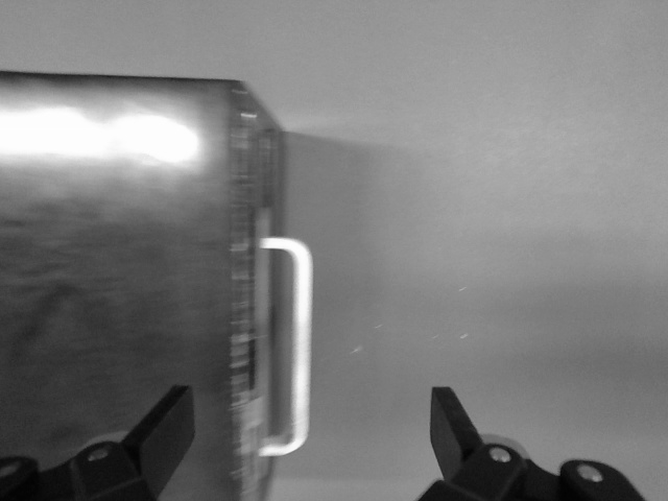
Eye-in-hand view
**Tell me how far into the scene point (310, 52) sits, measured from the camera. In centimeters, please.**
40.6

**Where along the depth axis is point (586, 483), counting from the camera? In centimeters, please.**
9.2

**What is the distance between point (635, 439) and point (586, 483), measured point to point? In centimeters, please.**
51.6

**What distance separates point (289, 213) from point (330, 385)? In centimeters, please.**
20.2

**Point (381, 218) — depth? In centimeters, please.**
43.4

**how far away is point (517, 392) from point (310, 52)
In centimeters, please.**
43.9

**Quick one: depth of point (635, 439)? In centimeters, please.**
47.9

